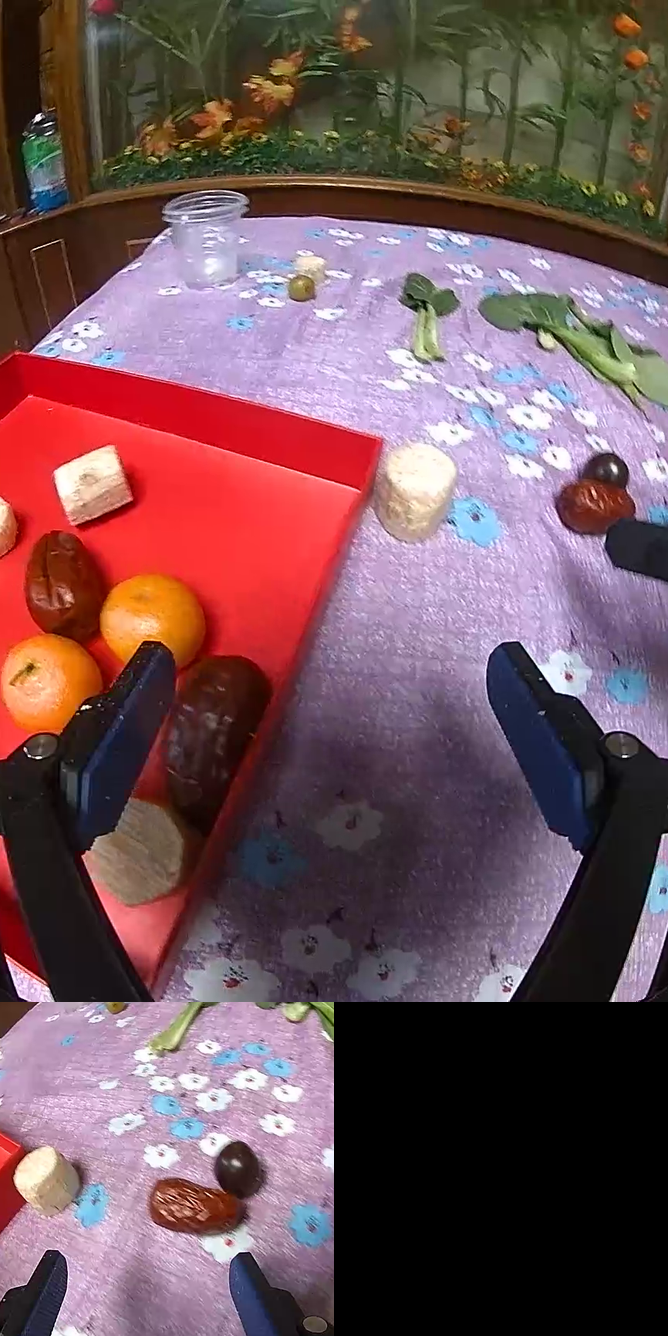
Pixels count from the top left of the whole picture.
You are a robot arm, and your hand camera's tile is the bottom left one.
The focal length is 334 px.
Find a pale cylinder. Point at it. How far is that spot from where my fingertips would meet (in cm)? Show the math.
Where the fingertips would meet: at (149, 1262), depth ~ 12.9 cm
Pale cylinder: at (47, 1180), depth ~ 18.8 cm
Forward = object depth - fingertip depth = 18.8 - 12.9 = 5.9 cm
Right of the fingertips ~ -5.9 cm
Down from the fingertips ~ -3.1 cm
Distance = sqrt(forward**2 + right**2 + down**2) = sqrt(5.9**2 + (-5.9)**2 + (-3.1)**2) = 8.9 cm
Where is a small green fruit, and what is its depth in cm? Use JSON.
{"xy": [115, 1004], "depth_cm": 35.3}
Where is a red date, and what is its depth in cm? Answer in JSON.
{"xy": [195, 1206], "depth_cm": 14.8}
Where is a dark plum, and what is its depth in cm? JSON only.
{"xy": [237, 1168], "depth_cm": 15.5}
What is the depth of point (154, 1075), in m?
0.252
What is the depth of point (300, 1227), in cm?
14.5
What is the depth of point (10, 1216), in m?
0.215
